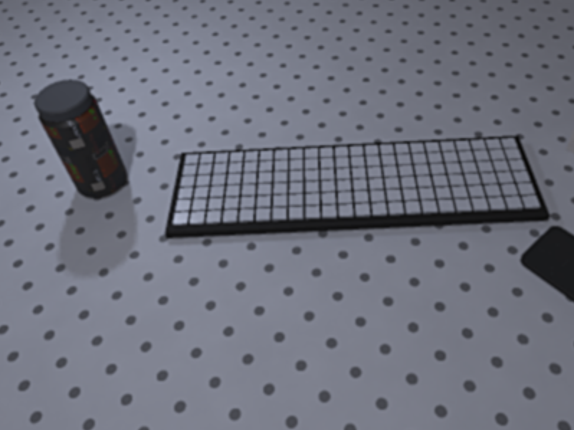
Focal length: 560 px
sensor-to-keyboard at (354,187) distance (cm): 66.2
depth to pixel (262,183) (cm): 68.2
pixel (101,190) depth (from camera) (cm): 69.5
closer to camera (pixel (299,95) vs pixel (240,233)): pixel (240,233)
pixel (232,150) depth estimate (cm): 72.4
camera-to-pixel (94,120) distance (cm): 63.0
direct distance the keyboard at (354,187)–pixel (232,150) (cm): 17.1
3D dist pixel (299,95) to pixel (240,233) (cm): 25.7
